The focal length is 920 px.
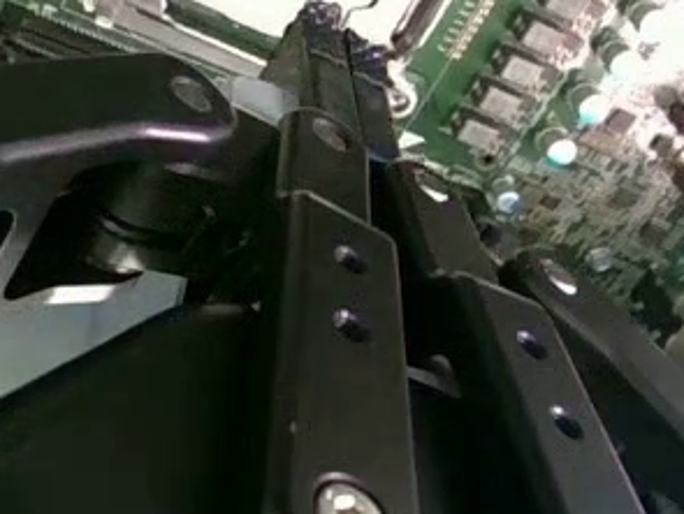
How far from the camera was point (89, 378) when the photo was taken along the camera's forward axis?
0.07 metres

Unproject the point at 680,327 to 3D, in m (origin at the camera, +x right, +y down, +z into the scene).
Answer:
(0.094, 0.019, 0.272)

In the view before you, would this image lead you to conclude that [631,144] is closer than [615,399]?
No

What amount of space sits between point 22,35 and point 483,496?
0.18m

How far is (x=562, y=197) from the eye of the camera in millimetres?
270

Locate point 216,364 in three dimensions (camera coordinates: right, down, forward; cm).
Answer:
(-1.1, 0.9, 8.2)

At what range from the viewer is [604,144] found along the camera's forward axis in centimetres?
26.0

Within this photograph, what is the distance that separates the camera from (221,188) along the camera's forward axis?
11.0 cm

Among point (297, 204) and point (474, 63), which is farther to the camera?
point (474, 63)

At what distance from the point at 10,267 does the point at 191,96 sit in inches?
1.18

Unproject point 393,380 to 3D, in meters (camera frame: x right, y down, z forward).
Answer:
(0.004, 0.010, 0.081)

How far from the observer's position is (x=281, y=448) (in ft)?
0.22

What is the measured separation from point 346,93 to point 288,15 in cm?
8.8

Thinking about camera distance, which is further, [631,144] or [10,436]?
[631,144]

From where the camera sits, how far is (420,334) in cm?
10.6

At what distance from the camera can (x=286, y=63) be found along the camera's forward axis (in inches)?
5.84

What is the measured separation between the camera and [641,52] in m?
0.24

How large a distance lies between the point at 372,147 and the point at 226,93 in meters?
0.02

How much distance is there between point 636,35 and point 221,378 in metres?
0.19

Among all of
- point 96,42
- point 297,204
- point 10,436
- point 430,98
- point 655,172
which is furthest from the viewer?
point 655,172

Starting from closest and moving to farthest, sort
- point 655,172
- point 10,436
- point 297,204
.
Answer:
point 10,436 < point 297,204 < point 655,172

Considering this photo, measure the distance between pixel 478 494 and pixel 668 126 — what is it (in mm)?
199

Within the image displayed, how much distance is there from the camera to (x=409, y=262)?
11.0cm
